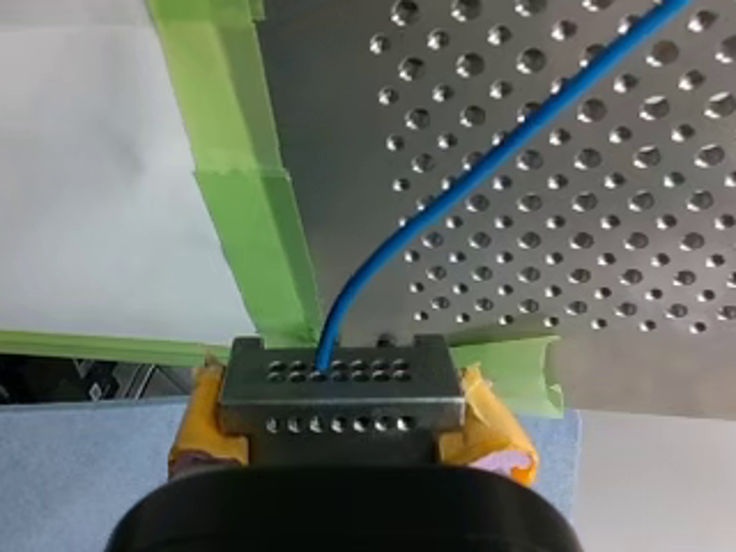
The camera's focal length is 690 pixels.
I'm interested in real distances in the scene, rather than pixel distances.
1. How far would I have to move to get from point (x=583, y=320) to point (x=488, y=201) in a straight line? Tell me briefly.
It's about 8.0 cm.
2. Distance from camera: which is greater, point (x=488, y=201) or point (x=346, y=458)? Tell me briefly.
Point (x=488, y=201) is more distant.
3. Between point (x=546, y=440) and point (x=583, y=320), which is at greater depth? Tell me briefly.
Probably point (x=546, y=440).
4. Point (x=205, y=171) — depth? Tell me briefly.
Looks like 30.2 cm.
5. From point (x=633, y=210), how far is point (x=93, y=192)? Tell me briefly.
24.2 cm or so.
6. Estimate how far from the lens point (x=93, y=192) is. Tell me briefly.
That's 32.9 cm.
